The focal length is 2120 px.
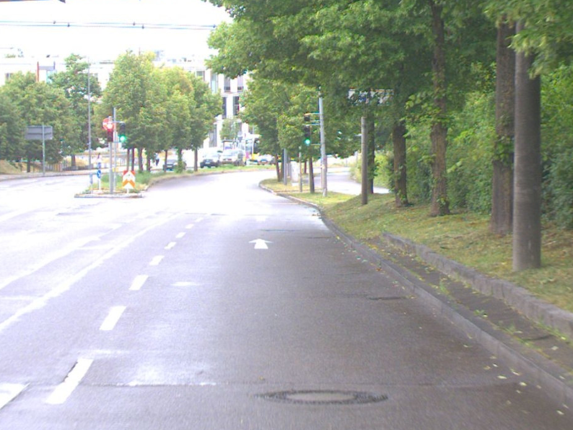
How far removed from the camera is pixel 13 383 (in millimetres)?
14879

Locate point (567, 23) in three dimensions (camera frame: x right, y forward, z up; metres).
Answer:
(2.25, 16.95, 1.53)

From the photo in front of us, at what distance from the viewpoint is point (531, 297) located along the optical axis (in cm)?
1941

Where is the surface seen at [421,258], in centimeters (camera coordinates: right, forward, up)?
(189, 2960, -61)

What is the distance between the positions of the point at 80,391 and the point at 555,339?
4105mm

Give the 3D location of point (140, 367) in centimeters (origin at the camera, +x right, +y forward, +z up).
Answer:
(-110, 1594, -114)

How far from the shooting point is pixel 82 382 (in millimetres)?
14831

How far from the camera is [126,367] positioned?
52.4 feet

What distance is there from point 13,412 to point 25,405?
0.37 m

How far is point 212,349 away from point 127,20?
163 ft

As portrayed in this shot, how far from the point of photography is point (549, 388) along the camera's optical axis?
47.0 feet

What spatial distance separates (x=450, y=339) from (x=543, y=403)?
15.9 feet

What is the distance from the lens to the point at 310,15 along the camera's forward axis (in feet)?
153

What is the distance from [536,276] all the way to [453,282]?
3011mm

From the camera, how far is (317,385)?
48.5ft

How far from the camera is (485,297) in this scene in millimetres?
21269

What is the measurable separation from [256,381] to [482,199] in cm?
2600

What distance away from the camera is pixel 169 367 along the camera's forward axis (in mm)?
15971
